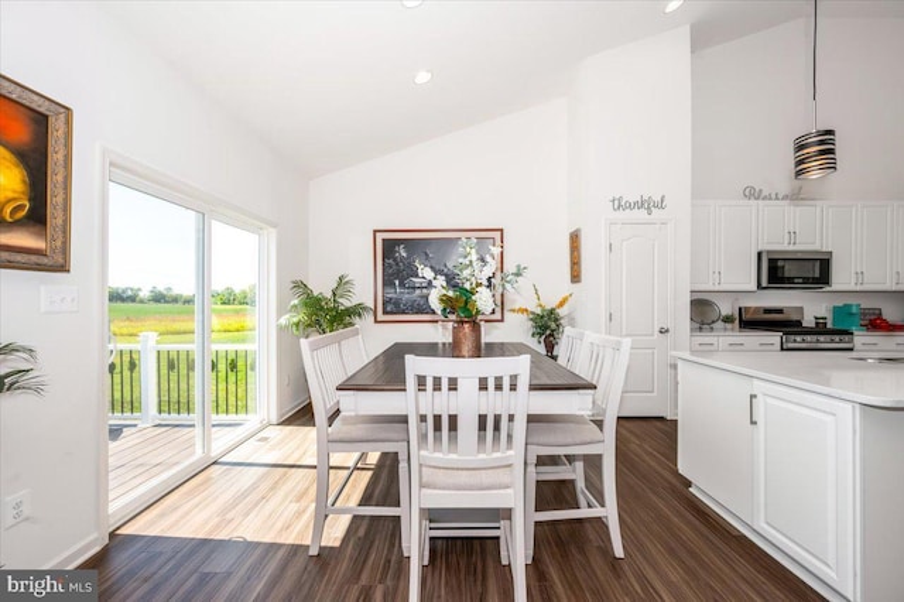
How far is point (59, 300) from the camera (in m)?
1.879
